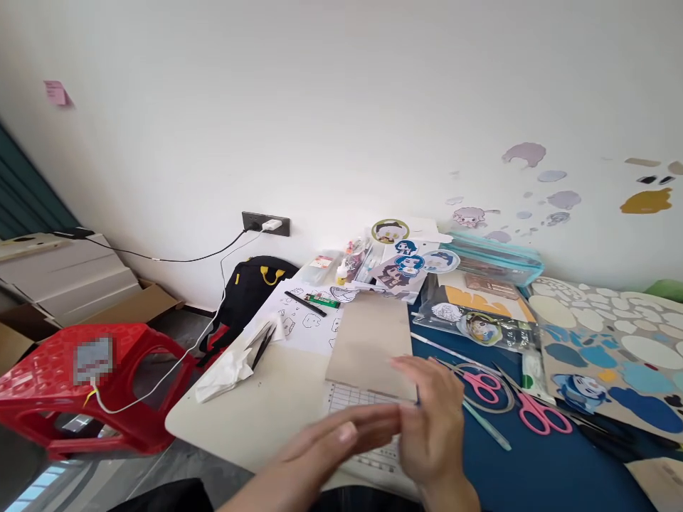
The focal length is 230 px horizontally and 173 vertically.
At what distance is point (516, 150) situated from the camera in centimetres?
48.4

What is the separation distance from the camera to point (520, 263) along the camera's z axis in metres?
0.542

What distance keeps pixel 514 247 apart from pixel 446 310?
287mm

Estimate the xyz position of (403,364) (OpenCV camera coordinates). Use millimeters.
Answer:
(63, 152, 247)

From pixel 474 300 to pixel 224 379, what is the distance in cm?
49.0

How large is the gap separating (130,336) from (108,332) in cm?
8.5

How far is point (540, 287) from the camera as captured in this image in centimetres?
59.7

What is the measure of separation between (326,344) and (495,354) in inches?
12.22

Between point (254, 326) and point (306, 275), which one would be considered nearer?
point (254, 326)

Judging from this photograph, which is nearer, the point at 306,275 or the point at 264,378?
the point at 264,378

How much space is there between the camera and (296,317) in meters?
0.478

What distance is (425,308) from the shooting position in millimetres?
490

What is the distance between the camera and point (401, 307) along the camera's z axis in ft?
1.724

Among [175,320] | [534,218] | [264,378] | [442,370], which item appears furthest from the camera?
[175,320]

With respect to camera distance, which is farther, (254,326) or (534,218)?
(534,218)

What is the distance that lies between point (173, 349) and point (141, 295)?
670 mm

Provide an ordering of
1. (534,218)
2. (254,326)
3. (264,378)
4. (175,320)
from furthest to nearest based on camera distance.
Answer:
1. (175,320)
2. (534,218)
3. (254,326)
4. (264,378)

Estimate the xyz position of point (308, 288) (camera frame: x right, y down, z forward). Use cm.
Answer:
(-8.5, 10.9, 56.7)

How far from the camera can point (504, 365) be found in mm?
430

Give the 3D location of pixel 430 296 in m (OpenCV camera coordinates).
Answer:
(0.189, 0.116, 0.512)

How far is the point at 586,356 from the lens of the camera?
442 mm

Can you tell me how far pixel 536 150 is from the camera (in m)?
0.479

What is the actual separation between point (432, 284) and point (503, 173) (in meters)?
0.362
